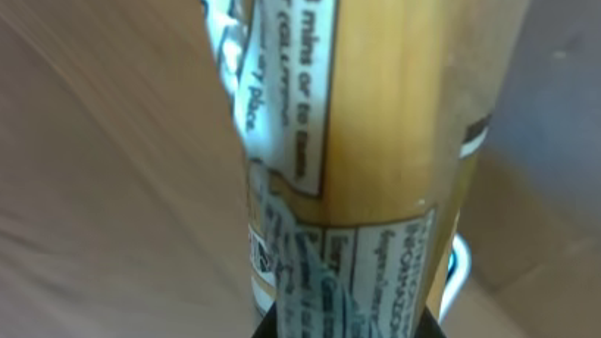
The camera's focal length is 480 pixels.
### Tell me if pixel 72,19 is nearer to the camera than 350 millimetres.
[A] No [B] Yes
A

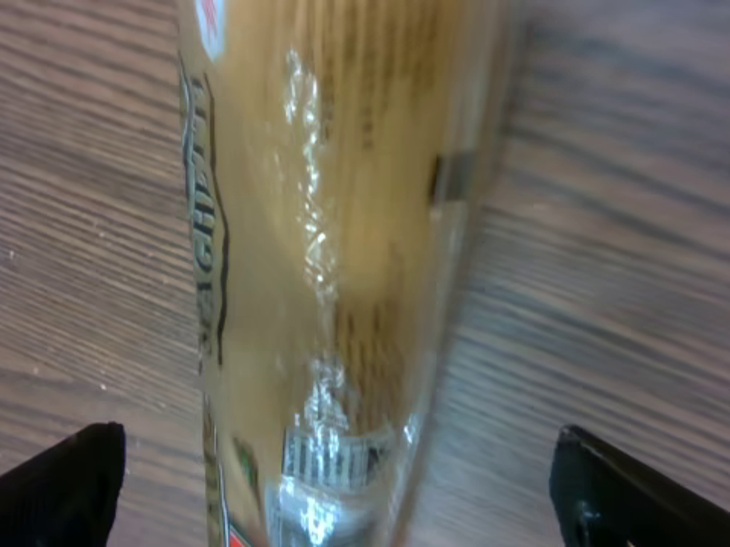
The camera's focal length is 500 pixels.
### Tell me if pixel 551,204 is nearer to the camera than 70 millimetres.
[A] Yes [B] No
B

